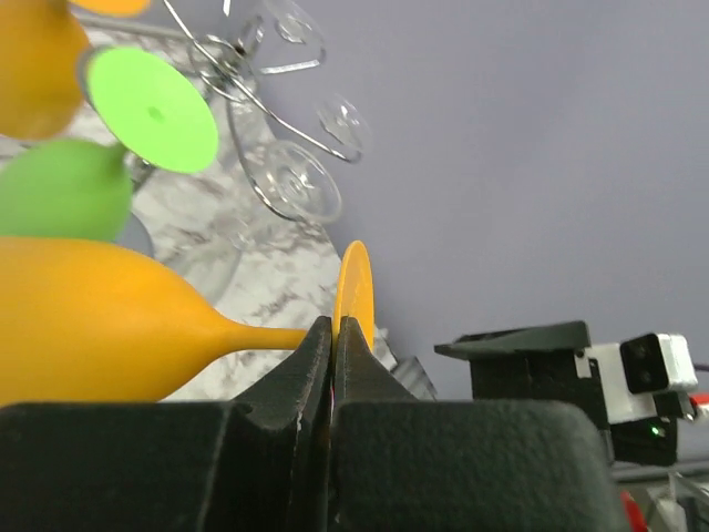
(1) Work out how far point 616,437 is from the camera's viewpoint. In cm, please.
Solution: 35.9 centimeters.
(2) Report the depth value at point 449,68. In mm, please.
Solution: 681 millimeters.
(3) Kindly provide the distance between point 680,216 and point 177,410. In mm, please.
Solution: 707 millimeters.
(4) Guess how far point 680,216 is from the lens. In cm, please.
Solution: 57.5 centimeters.
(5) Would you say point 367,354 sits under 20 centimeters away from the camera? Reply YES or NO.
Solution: YES.
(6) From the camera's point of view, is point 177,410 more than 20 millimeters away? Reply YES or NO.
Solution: YES.
